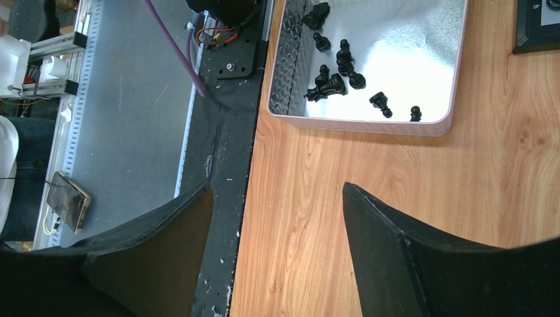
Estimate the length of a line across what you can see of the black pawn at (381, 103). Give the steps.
Actual size ≈ 2.6 cm
Edges: (374, 95), (392, 115)
Apparent size = √((392 - 374)² + (115 - 95)²) = 27 px
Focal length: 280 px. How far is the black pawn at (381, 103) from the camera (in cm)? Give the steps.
Depth = focal length × actual size / apparent size = 280 × 2.6 / 27 = 27.0 cm
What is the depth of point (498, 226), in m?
0.230
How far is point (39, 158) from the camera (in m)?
0.843
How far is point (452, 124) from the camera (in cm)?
25.5
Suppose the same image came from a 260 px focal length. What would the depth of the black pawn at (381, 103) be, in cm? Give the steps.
Depth = focal length × actual size / apparent size = 260 × 2.6 / 27 = 25.0 cm
